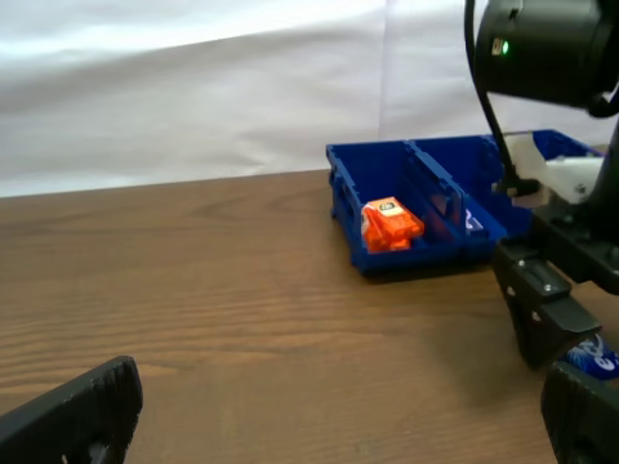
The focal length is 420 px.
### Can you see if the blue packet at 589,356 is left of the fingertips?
No.

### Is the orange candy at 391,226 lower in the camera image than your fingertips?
No.

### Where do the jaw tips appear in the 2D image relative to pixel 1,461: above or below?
Above.

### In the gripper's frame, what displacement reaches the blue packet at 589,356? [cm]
right 16.8; down 13.0; forward 15.9

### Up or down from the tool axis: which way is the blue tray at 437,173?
down

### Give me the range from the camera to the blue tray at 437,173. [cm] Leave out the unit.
41.0

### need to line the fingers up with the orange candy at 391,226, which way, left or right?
right

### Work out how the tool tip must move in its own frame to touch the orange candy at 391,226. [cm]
right 3.8; down 10.2; forward 30.1

